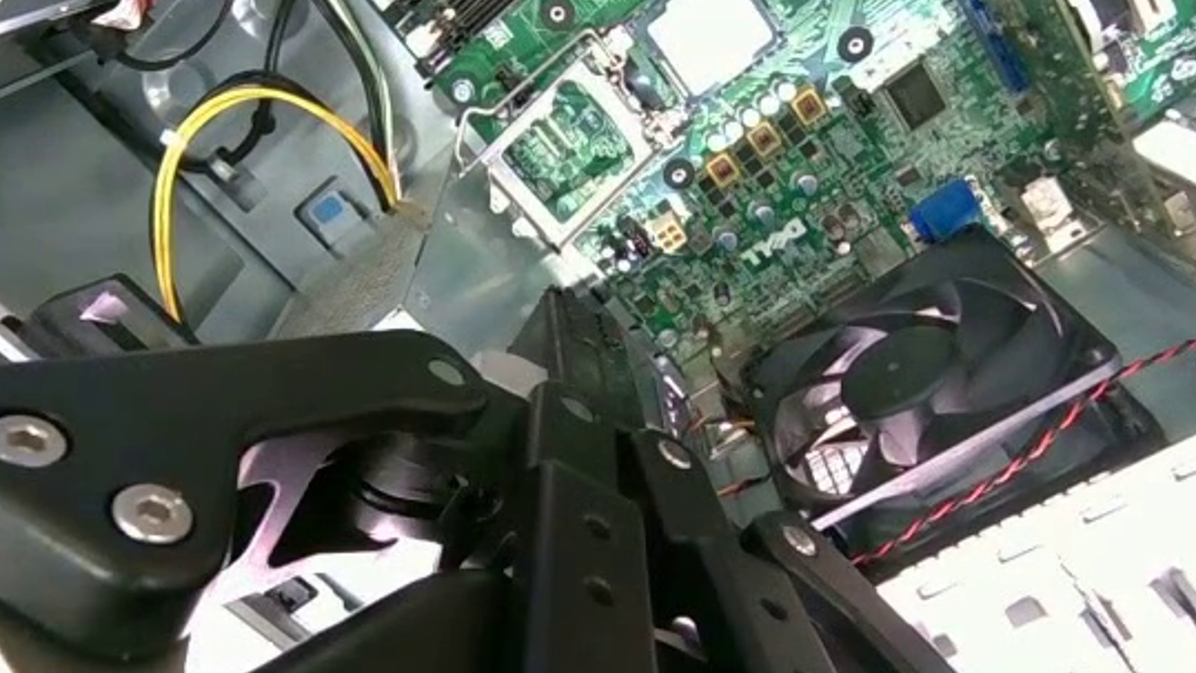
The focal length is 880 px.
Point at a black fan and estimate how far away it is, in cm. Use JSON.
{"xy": [939, 367], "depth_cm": 25.6}
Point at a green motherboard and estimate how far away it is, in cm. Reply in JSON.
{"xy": [837, 54], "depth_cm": 31.1}
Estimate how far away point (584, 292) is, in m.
0.369
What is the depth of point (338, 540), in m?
0.109
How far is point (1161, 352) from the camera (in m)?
0.234
